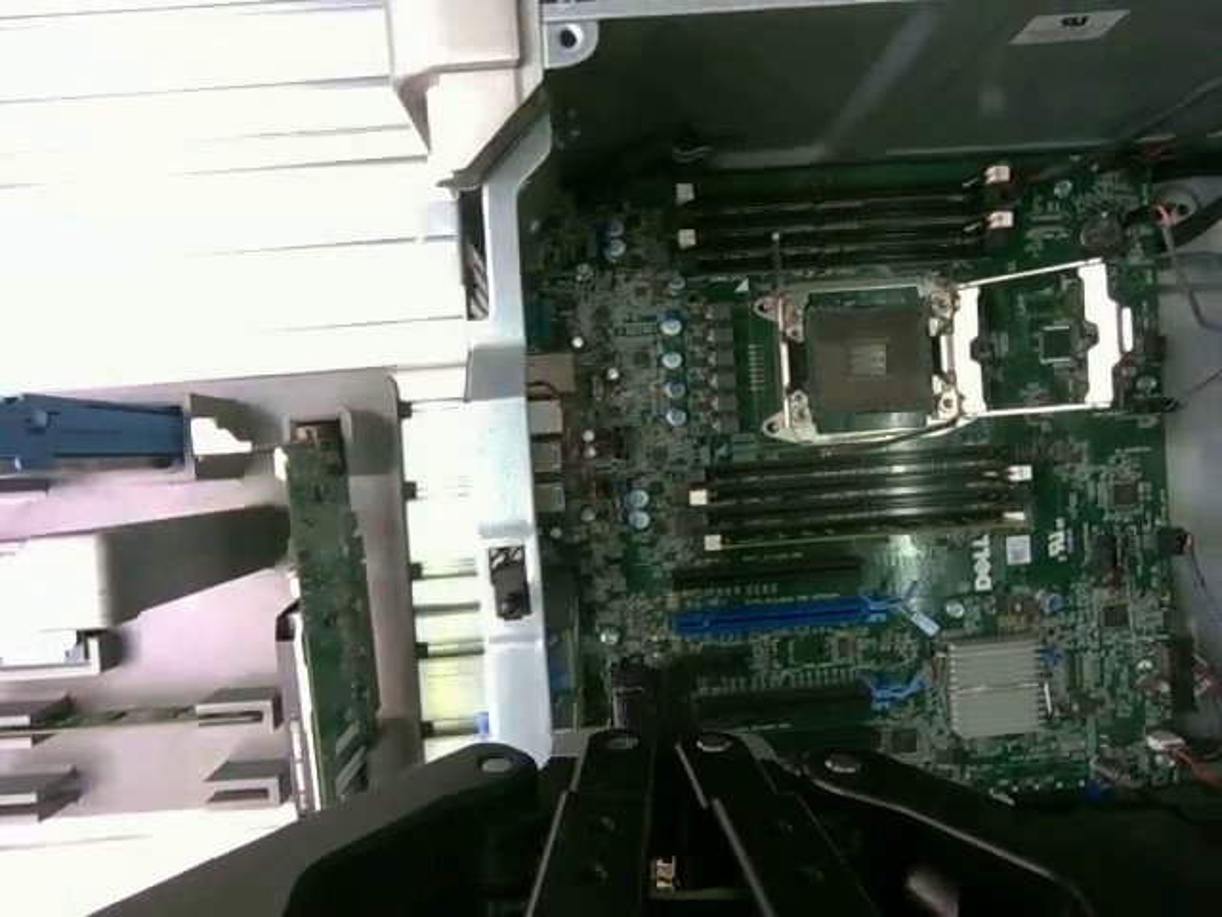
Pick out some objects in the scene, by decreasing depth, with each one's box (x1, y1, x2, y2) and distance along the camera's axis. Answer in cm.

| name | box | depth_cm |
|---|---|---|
| black RAM slot | [695, 682, 871, 730] | 35.3 |
| blue PCIe slot | [670, 596, 901, 636] | 35.1 |
| black RAM slot | [714, 504, 1025, 550] | 35.0 |
| black RAM slot | [708, 485, 1029, 533] | 35.0 |
| green computer motherboard | [527, 160, 1184, 791] | 34.9 |
| black RAM slot | [706, 445, 1014, 481] | 34.9 |
| black RAM slot | [705, 462, 1008, 506] | 34.8 |
| black RAM slot | [703, 480, 1020, 523] | 34.8 |
| black RAM slot | [685, 239, 985, 277] | 34.8 |
| black RAM slot | [689, 214, 974, 250] | 34.7 |
| black RAM slot | [674, 201, 980, 237] | 34.6 |
| black RAM slot | [695, 222, 962, 258] | 34.5 |
| black RAM slot | [672, 556, 863, 590] | 34.4 |
| black RAM slot | [680, 183, 978, 218] | 34.3 |
| green circuit board | [286, 420, 378, 808] | 30.5 |
| silver metal computer case | [393, 0, 1222, 757] | 20.1 |

